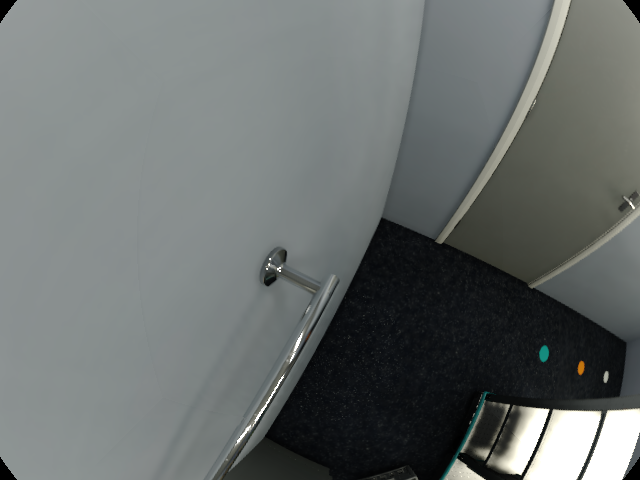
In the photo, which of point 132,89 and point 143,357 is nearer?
point 132,89

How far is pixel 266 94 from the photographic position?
0.135 meters

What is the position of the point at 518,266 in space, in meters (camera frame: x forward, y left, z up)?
(1.145, -1.315, -0.176)

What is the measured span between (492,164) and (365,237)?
68.4cm

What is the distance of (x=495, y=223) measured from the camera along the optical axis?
102.4 cm

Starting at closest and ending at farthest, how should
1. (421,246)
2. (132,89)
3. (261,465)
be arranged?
(132,89), (261,465), (421,246)

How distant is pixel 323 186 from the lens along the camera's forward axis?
308mm

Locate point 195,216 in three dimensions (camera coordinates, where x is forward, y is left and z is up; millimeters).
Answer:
(127, 76, 14)

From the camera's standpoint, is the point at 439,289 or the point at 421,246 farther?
the point at 421,246

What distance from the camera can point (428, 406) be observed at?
3.136 feet

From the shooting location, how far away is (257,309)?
26.8cm

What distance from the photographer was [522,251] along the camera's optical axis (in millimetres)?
1035

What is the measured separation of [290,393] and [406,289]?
88.3cm

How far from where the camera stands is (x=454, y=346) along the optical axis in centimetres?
110.1

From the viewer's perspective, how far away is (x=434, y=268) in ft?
4.396

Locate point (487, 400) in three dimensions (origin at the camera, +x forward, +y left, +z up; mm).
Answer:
(784, -872, -836)

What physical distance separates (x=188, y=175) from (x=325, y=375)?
1252 millimetres

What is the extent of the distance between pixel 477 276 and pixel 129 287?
5.456 feet

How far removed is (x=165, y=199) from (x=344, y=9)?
23.7 cm

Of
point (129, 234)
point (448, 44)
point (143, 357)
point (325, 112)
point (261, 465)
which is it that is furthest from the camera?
point (261, 465)

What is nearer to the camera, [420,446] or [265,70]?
[265,70]

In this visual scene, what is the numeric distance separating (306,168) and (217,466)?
1.108ft

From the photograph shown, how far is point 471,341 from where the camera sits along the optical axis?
1098mm
